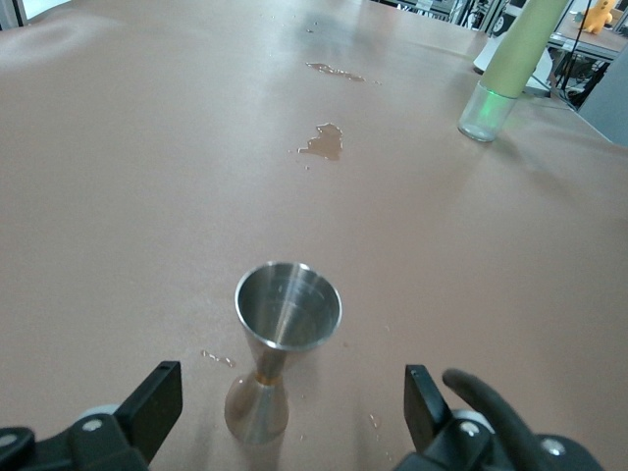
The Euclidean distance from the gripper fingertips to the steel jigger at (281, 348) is 19 millimeters.
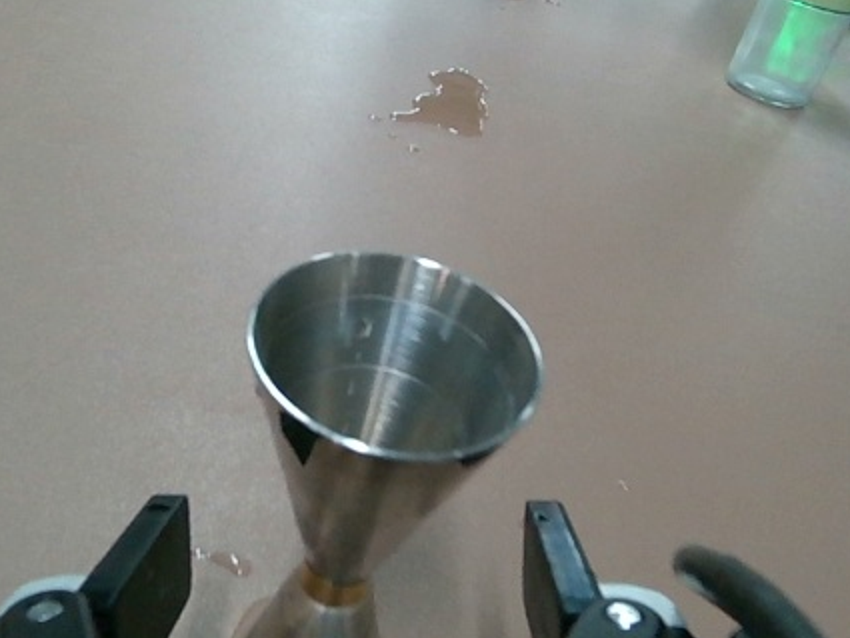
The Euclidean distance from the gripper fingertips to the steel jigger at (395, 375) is 47 millimeters.
